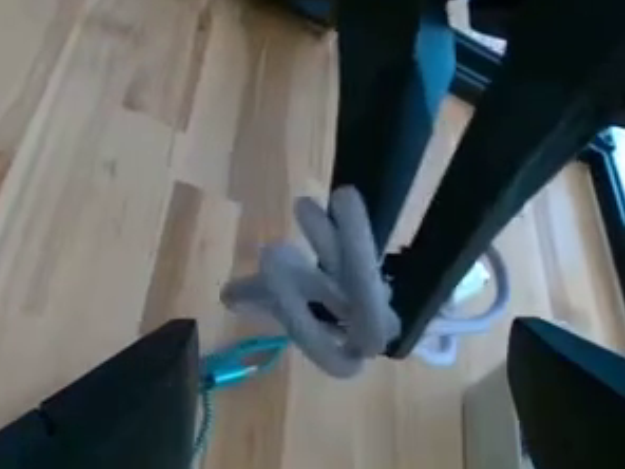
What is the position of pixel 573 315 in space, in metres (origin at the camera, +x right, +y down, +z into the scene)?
(0.210, 0.065, 0.553)

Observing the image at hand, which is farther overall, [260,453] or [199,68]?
[199,68]

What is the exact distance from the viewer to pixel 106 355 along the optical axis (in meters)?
0.336

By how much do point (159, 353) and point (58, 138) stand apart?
0.331 meters

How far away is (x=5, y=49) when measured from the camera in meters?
0.400

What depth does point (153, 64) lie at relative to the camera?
457 mm

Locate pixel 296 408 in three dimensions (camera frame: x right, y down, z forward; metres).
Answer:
(-0.009, 0.095, 0.377)

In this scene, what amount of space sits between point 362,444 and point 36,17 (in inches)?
12.89

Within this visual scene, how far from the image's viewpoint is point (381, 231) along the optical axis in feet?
0.432

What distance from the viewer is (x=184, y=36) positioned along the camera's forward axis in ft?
1.600

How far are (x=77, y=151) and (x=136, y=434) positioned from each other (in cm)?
34.2

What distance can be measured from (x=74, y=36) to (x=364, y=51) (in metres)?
0.359

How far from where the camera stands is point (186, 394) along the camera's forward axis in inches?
3.74

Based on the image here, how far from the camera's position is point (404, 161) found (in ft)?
0.448

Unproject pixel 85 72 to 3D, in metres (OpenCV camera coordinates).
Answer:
(-0.142, -0.101, 0.423)

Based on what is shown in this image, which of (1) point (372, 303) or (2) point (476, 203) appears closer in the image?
(1) point (372, 303)

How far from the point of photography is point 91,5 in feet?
1.502

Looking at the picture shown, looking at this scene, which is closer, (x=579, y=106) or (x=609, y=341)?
(x=579, y=106)

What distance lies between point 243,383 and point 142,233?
0.101 meters

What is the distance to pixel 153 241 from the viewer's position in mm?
384

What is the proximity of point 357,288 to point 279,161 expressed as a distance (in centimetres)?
38.8

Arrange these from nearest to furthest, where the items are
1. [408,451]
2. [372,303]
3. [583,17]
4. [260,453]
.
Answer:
[372,303] < [583,17] < [260,453] < [408,451]

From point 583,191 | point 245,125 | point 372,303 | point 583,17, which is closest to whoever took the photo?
point 372,303
